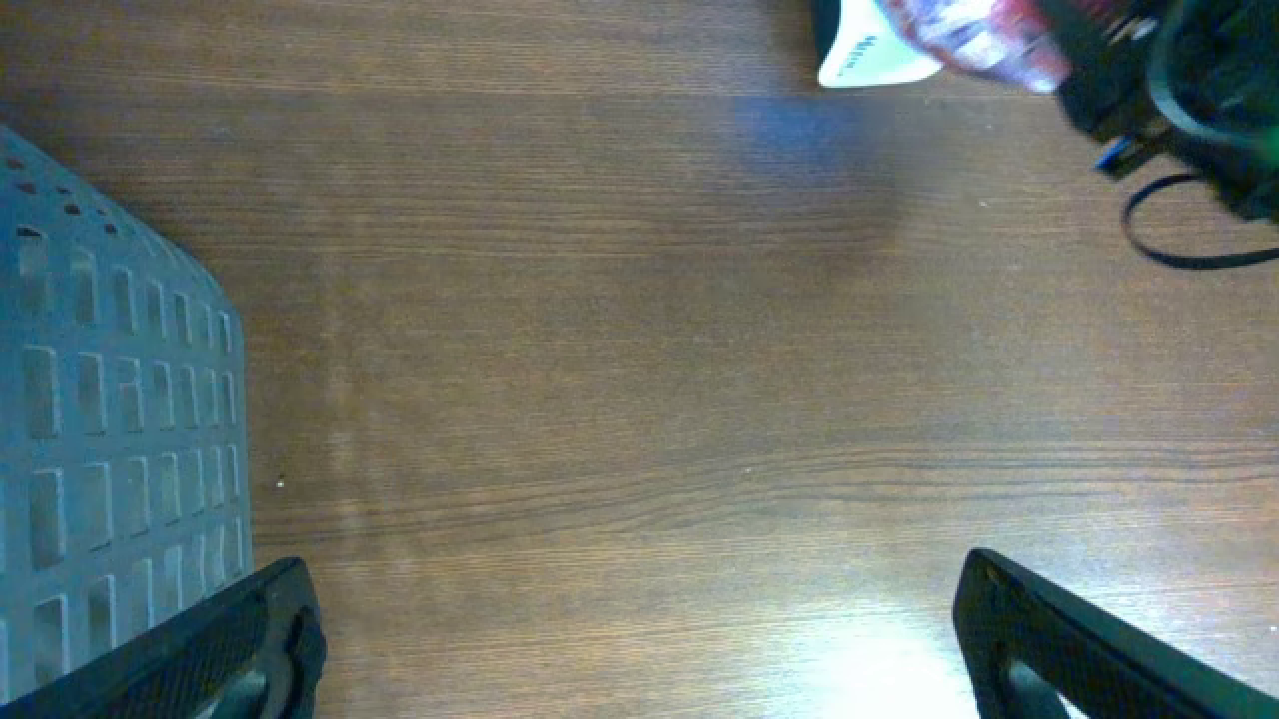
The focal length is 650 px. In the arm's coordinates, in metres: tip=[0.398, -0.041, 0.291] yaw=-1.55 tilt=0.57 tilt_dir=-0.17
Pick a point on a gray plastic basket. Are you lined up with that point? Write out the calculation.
Gray plastic basket: at (126, 532)
Where the gripper would land: (576, 468)
Offset right in the picture ≈ -0.164 m
Offset up in the picture ≈ -0.016 m
Picture right, in the arm's axes = (cos(yaw), sin(yaw)) = (cos(-1.55), sin(-1.55)) = (0.021, -1.000)
Picture up, in the arm's axes = (-sin(yaw), cos(yaw)) = (1.000, 0.021)
Move = offset right × picture right + offset up × picture up = -0.164 × (0.021, -1.000) + (-0.016) × (1.000, 0.021) = (-0.019, 0.164) m
Target = tip + move = (0.398, -0.041) + (-0.019, 0.164) = (0.379, 0.123) m
Length of the move = √((-0.019)² + 0.164²) = 0.165 m
Lined up (within 0.02 m)? 0.165 ≥ 0.02, so no
